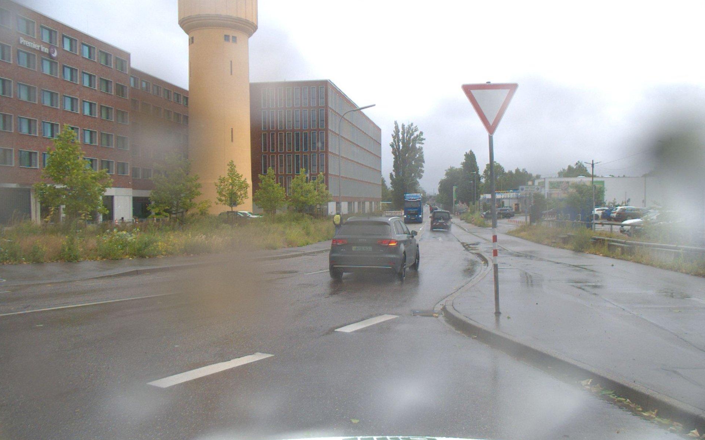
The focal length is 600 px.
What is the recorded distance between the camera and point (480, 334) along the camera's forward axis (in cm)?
809

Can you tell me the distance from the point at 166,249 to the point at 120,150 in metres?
58.2

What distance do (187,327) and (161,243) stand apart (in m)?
12.3

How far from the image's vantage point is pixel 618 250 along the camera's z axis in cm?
1859

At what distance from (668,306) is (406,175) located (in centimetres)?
410

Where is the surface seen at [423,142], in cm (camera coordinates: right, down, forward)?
(106, -111, 891)

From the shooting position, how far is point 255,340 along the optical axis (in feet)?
23.0

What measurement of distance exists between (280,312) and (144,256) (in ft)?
37.3

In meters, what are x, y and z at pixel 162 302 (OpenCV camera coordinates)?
(-3.16, 1.32, 9.96)

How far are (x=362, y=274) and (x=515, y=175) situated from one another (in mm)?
33188

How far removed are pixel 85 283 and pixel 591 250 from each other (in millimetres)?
16687

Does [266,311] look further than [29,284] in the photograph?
No

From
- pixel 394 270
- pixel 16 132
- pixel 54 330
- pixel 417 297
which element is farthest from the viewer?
pixel 16 132

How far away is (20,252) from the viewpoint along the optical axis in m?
16.6

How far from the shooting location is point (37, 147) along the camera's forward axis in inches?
2298

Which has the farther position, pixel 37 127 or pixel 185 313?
pixel 37 127

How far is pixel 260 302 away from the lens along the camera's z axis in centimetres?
1002

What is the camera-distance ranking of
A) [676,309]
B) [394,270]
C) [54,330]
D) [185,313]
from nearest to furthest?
[54,330] → [676,309] → [185,313] → [394,270]

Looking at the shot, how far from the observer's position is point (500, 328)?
787 cm

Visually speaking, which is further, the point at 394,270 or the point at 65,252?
the point at 65,252

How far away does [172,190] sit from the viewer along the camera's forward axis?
36916 millimetres

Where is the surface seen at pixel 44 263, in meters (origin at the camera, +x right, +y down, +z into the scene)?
(-8.34, 1.12, 16.19)

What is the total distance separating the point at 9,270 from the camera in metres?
16.3
